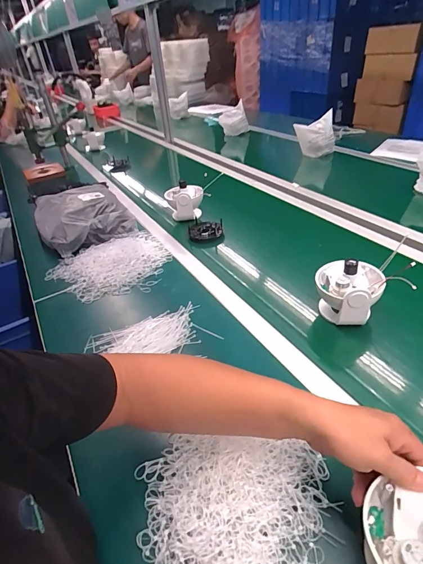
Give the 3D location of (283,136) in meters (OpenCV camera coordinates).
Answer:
(0.430, -0.872, 2.034)

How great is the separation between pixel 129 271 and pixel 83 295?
0.12 m

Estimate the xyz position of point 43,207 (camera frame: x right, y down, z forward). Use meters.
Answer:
(-0.536, -0.238, 1.084)

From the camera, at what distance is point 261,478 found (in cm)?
40.3

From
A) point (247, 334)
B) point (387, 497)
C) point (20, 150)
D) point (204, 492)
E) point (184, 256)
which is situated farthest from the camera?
point (20, 150)

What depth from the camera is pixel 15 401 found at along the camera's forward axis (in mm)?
266

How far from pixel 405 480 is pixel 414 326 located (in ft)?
1.22

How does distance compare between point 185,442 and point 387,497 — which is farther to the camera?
point 185,442

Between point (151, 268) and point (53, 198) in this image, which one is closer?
point (151, 268)

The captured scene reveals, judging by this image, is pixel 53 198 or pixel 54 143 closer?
pixel 53 198

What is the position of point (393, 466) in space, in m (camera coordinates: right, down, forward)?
(0.177, 0.180, 0.331)

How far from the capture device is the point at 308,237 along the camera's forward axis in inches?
43.01

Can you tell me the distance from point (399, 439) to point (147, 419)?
0.27 m

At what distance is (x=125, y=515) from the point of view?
413 mm

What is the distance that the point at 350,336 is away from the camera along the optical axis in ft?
2.12

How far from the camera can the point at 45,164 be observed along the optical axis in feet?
4.77

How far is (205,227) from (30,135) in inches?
35.33

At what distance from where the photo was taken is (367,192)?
161.6cm

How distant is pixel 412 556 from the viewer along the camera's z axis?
0.911 ft

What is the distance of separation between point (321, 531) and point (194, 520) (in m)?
0.14

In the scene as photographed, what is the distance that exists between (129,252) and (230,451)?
1.979 ft

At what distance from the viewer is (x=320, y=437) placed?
1.145 feet

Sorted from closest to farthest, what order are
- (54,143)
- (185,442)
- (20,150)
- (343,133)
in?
(185,442), (54,143), (343,133), (20,150)
